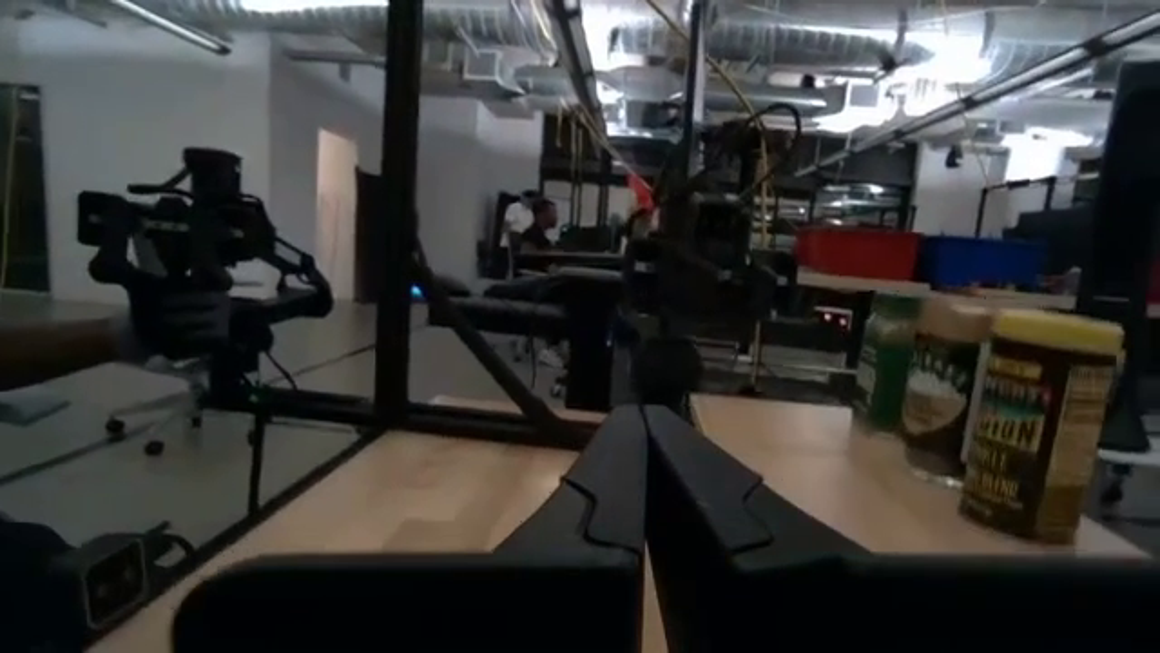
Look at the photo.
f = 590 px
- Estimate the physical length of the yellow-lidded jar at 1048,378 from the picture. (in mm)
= 109
